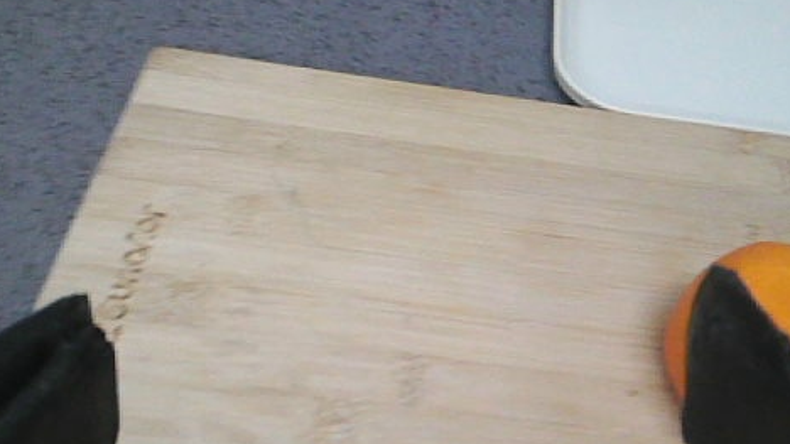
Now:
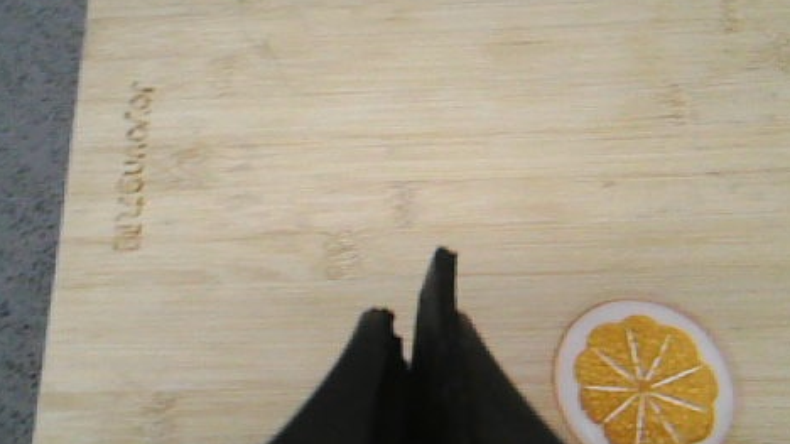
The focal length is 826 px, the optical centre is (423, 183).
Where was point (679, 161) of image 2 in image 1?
hidden
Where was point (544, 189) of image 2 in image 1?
[565, 388]
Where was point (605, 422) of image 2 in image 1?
out of view
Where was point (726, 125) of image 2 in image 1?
hidden
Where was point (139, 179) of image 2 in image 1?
[123, 306]
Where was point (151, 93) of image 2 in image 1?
[161, 218]
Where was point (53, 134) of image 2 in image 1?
[40, 244]
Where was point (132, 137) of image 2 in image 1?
[128, 260]
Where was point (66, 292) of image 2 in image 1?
out of view
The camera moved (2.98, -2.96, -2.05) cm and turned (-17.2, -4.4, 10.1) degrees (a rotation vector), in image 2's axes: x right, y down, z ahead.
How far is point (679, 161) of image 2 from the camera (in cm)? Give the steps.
Match in image 1: hidden, so can't triangulate
Depth by eye ≈ 30.8 cm
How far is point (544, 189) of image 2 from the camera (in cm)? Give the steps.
Match in image 1: (565, 388)
Lens distortion: small
Without the rotation = (565, 388) rotated by (17.2, 4.4, -10.1) degrees = (639, 105)
Disparity in x = 639 - 544 = 95 px
Pixels from centre = 639 - 423 = 216 px
Depth = (focal length × move right - pixels from centre × move ahead) / disparity = (826 × 2.98 - 216 × (-2.05)) / 95 = (2461.48 - (-442.8)) / 95 = 2904.28 / 95 = 30.6 cm
